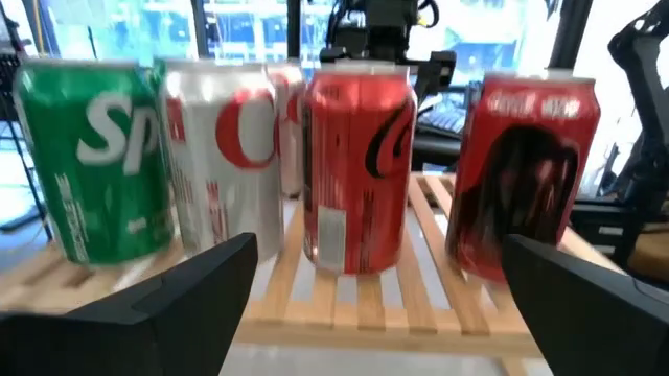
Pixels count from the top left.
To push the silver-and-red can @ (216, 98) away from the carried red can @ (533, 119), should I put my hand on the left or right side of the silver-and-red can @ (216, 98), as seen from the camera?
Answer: right
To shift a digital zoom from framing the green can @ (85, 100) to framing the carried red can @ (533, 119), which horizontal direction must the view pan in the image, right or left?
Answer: right
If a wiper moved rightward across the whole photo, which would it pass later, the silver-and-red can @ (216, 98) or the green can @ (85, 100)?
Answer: the silver-and-red can
